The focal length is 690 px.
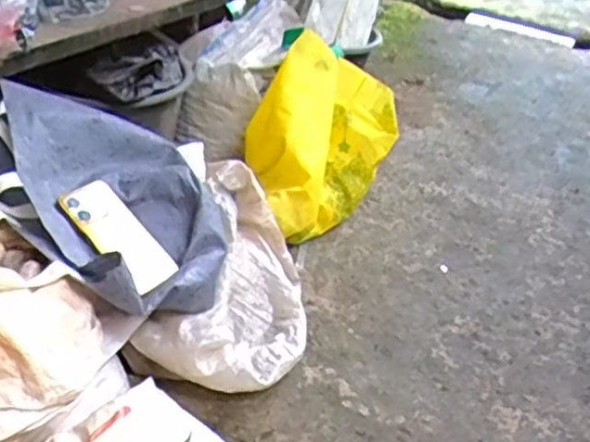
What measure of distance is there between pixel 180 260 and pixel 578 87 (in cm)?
123.4

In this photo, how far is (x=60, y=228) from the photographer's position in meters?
0.808

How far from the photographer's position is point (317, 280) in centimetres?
110.0

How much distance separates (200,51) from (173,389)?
0.653 meters

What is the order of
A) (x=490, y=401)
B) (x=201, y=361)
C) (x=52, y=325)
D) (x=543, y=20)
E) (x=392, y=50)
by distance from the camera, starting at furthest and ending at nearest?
(x=543, y=20)
(x=392, y=50)
(x=490, y=401)
(x=201, y=361)
(x=52, y=325)

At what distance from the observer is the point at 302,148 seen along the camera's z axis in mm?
1114

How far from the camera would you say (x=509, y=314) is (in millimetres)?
1063

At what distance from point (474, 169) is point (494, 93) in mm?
362

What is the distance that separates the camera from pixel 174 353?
0.829m

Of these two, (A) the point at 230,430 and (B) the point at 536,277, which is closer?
(A) the point at 230,430

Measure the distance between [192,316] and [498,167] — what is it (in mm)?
786

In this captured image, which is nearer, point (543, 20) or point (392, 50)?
point (392, 50)

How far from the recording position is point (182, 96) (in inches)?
48.39

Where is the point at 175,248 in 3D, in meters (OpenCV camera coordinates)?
(-0.154, 0.036, 0.890)

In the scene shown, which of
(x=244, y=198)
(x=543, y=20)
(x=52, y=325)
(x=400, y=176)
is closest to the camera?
(x=52, y=325)

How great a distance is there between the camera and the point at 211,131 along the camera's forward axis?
124.0 centimetres

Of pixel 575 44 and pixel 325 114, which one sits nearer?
pixel 325 114

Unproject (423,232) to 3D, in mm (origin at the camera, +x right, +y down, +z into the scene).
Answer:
(224, 19, 1217)

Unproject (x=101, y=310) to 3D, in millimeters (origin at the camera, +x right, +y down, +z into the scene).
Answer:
(-228, 106, 812)

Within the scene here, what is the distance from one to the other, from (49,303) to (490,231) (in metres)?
0.804

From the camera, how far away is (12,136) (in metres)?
0.847

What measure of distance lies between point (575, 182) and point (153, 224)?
858mm

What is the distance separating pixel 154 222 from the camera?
89.9cm
